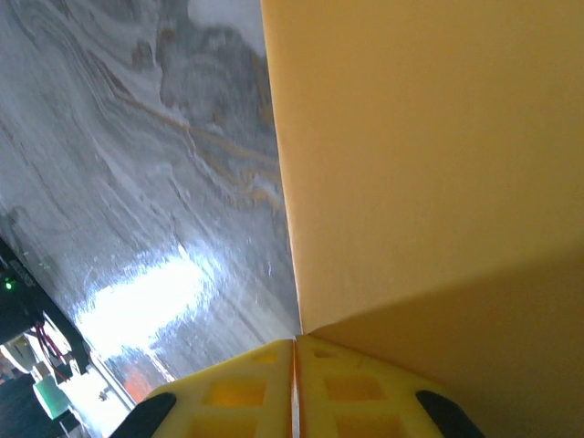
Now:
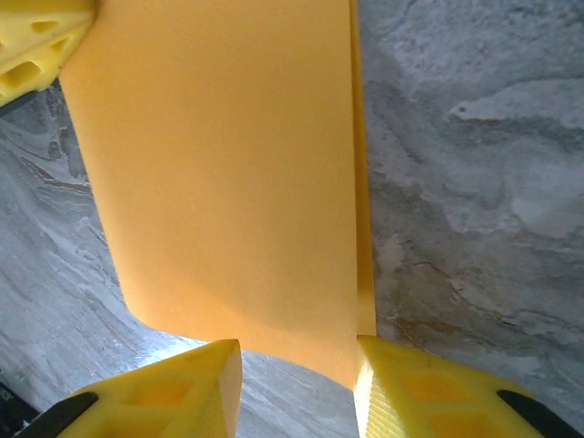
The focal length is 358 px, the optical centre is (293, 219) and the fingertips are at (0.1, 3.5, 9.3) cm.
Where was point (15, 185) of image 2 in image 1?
[73, 87]
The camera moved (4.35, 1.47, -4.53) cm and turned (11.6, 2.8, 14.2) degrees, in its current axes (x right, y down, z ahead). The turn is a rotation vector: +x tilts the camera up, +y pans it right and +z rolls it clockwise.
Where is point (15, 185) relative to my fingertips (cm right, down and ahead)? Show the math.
In image 1: (73, 87)
Lens distortion: small
Without the rotation = (73, 87) rotated by (-11.6, -2.8, -14.2) degrees = (40, 220)
Shift in y = 220 - 185 = 35 px
Pixels from centre = 220 - 219 = 1 px
Depth = (focal length * move down - pixels from centre * move ahead) / shift = (358 * 1.47 - 1 * (-4.53)) / 35 = (526.26 - (-4.53)) / 35 = 530.79 / 35 = 15.2 cm
Right of the camera = (x - centre x) * depth / focal length = (15 - 293) * 15.2 / 358 = -11.8 cm
Down from the camera = (y - centre y) * depth / focal length = (185 - 219) * 15.2 / 358 = -1.4 cm
Offset = (right, down, depth) - fingertips = (-11.8, -1.4, 15.2) - (0.1, 3.5, 9.3) = (-11.9, -4.9, 5.9) cm
Would closing now pinch that exact spot? no
